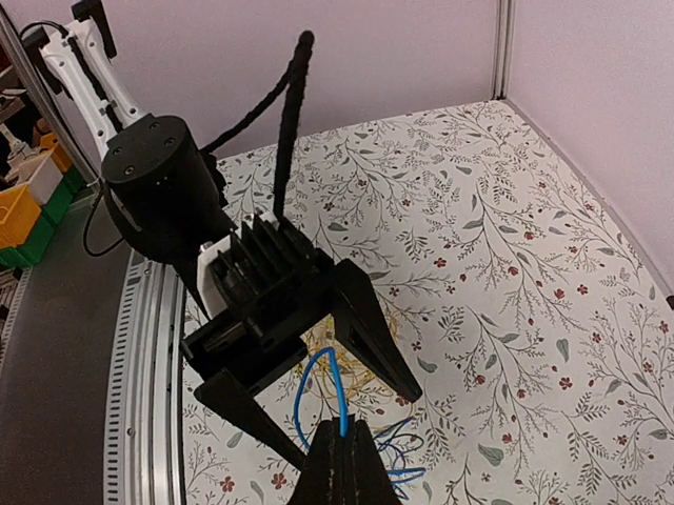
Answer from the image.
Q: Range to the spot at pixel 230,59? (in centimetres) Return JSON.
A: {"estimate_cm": 63.4}
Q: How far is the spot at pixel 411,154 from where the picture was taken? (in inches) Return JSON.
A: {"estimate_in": 25.4}
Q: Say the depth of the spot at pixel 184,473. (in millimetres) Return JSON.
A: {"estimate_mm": 350}
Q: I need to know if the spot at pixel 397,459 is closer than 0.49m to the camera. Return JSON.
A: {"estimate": true}
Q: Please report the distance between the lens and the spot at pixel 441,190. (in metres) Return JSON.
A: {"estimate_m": 0.574}
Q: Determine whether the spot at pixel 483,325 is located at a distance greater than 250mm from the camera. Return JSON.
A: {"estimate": true}
